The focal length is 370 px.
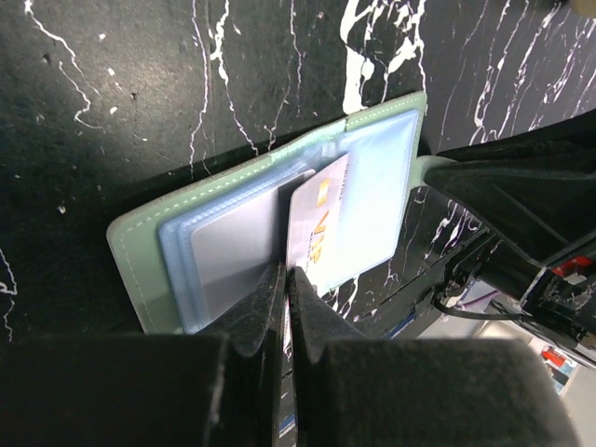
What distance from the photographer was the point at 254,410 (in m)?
0.059

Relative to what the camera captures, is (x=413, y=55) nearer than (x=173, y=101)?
No

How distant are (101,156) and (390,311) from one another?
0.946 feet

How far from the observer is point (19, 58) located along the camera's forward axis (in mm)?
74

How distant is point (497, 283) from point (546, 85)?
221 millimetres

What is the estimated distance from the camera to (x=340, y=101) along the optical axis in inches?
5.75

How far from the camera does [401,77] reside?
0.165 meters

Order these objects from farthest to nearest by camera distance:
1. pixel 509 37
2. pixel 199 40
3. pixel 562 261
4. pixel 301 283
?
1. pixel 509 37
2. pixel 562 261
3. pixel 301 283
4. pixel 199 40

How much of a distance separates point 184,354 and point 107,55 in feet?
0.263

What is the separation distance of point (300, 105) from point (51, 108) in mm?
79

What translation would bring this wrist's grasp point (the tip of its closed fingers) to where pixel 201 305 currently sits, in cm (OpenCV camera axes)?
(-3.2, 1.1, -1.2)

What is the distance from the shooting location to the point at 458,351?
0.033 metres

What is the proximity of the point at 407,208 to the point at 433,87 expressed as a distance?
8.0 cm

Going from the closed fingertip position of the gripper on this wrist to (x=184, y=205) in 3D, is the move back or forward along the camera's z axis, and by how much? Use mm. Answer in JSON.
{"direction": "back", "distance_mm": 36}

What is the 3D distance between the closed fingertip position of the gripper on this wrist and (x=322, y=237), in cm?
2.9

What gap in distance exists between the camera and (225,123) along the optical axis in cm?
11.5

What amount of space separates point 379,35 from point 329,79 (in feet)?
0.096

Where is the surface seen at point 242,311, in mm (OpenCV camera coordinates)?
(-13, 22, 95)

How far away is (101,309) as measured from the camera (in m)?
0.118

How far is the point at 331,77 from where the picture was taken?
0.136m

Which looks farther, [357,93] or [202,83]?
[357,93]

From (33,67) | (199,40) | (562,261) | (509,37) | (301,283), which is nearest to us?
(33,67)

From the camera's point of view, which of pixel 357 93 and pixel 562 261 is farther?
pixel 562 261

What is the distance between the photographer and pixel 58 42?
3.05 inches

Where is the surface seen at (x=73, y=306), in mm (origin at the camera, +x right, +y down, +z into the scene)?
(-67, 25, 111)

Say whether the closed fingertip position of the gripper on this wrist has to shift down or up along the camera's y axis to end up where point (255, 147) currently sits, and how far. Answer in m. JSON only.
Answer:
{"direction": "up", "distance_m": 0.046}

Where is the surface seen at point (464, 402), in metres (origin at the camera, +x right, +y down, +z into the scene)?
(0.015, 0.015, 0.030)
